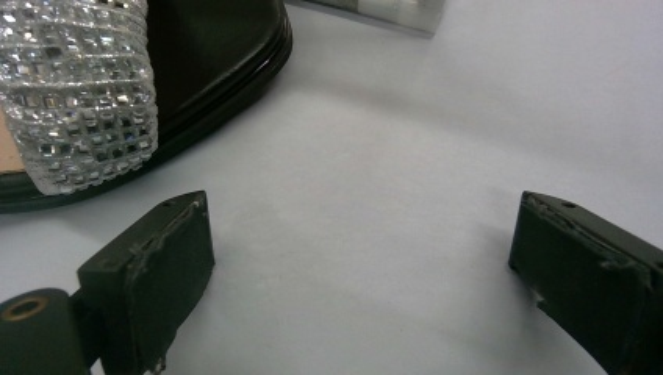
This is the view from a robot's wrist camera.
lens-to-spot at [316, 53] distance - 5.8 in
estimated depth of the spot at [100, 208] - 4.2 in
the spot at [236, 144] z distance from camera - 4.9 in
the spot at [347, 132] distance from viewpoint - 5.0 in
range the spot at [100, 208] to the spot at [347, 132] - 3.4 in
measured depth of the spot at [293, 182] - 4.6 in
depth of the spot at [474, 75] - 5.6 in
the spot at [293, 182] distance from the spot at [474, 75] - 3.5 in
